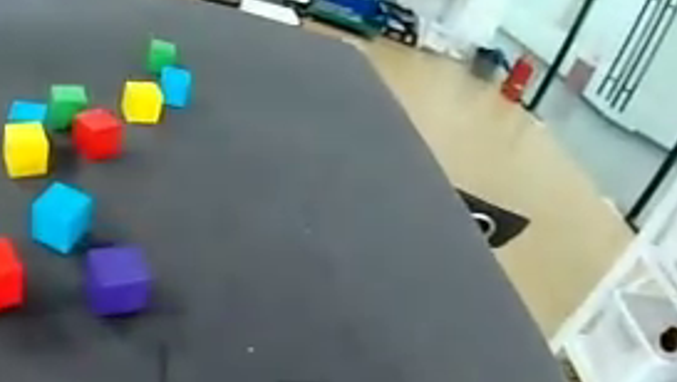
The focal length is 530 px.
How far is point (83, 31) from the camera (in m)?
0.61
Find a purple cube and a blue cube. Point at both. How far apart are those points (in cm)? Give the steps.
Purple cube: at (117, 274), depth ≈ 29.0 cm
Blue cube: at (63, 212), depth ≈ 31.5 cm
Difference in the image plane ≈ 5.9 cm
Depth difference = 31.5 - 29.0 = 2.5 cm
Straight-line distance = √(difference in the image plane² + depth difference²) = √(5.9² + 2.5²) = 6.4 cm
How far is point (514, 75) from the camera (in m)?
4.25
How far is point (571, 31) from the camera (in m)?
3.79
